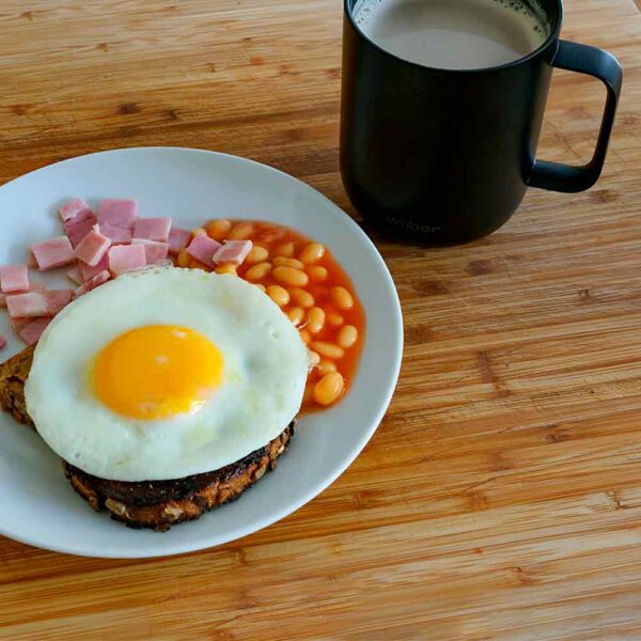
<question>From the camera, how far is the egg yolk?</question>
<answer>It's 50.5 cm away.</answer>
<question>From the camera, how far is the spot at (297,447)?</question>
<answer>It's 52.5 cm away.</answer>
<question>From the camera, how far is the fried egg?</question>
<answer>It's 50.4 cm away.</answer>
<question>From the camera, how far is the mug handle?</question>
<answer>It's 54.2 cm away.</answer>
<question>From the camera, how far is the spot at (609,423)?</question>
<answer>It's 55.4 cm away.</answer>
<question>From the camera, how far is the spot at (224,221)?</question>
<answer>It's 59.4 cm away.</answer>
